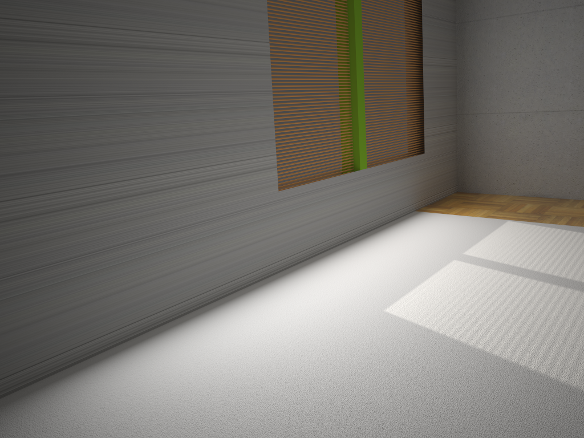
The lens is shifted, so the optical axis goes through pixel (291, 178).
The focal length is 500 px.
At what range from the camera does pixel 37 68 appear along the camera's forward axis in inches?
100

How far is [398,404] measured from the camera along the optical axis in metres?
2.25

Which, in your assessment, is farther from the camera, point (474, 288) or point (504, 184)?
point (504, 184)

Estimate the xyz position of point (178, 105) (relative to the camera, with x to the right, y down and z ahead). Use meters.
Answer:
(-0.73, -0.47, 3.24)

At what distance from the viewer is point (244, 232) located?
378cm

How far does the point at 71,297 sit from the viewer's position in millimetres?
2737

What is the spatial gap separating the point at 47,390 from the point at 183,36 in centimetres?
217

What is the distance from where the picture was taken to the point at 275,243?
4059 mm

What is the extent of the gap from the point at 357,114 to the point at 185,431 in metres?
3.47

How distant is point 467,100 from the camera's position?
6.86m

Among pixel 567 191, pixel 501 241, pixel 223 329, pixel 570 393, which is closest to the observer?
pixel 570 393

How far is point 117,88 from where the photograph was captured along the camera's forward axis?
289cm

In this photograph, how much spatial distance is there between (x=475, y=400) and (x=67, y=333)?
2098 millimetres

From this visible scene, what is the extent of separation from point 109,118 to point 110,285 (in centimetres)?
96

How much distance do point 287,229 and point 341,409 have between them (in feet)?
6.71

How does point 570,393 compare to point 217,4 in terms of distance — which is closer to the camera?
point 570,393

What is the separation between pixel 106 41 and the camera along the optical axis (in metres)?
2.83

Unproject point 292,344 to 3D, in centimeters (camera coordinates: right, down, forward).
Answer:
(0, 94, 286)

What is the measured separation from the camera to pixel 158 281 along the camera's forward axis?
10.4ft

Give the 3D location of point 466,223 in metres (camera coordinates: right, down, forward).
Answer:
(1.86, 0.47, 5.36)

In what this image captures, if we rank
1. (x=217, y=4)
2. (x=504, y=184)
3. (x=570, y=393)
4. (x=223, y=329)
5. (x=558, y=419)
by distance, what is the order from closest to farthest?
(x=558, y=419) → (x=570, y=393) → (x=223, y=329) → (x=217, y=4) → (x=504, y=184)

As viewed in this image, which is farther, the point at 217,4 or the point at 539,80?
the point at 539,80

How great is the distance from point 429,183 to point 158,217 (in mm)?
4121
